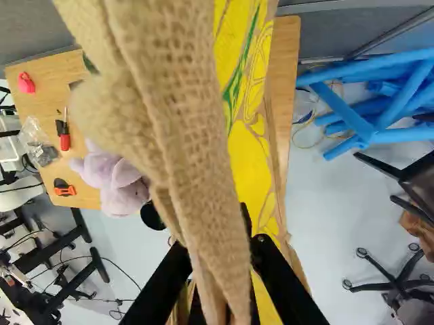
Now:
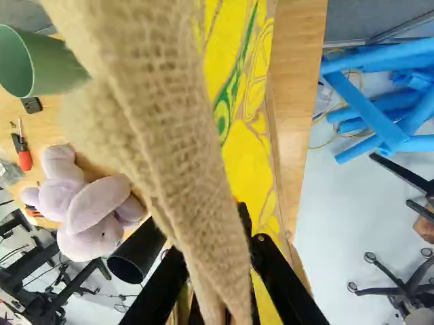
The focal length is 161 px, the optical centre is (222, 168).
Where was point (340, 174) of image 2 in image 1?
[329, 171]
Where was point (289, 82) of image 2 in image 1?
[276, 80]
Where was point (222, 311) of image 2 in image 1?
moved
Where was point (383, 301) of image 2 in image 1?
[377, 299]
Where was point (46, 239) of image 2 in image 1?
[46, 239]
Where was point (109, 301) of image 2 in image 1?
[104, 307]
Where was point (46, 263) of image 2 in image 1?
[42, 265]
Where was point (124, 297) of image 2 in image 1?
[121, 302]
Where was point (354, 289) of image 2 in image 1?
[348, 286]
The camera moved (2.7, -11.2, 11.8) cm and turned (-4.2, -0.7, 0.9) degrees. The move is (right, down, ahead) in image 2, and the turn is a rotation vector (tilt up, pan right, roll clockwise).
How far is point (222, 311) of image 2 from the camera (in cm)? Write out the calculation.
Same point in image 1: it moved, so can't triangulate
Estimated depth ≈ 8.2 cm
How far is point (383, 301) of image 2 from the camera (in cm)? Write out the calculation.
Same point in image 1: (377, 299)
Lens distortion: too large to triangulate
Estimated depth ≈ 141.0 cm
